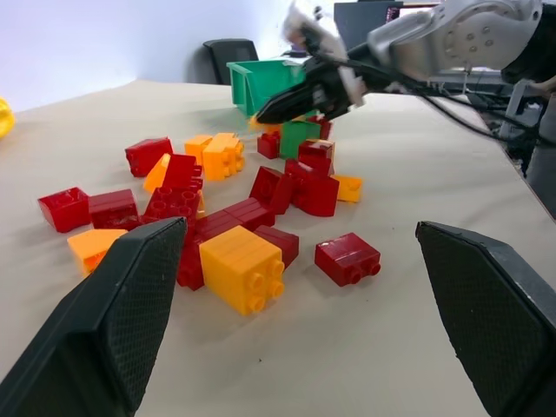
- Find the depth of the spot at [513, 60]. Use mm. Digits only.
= 297
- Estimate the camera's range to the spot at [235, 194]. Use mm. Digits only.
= 333
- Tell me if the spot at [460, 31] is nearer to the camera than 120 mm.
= Nope
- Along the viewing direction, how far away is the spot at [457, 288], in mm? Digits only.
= 80
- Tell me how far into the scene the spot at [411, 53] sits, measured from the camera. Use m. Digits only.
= 0.31
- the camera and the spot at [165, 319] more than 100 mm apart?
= Nope
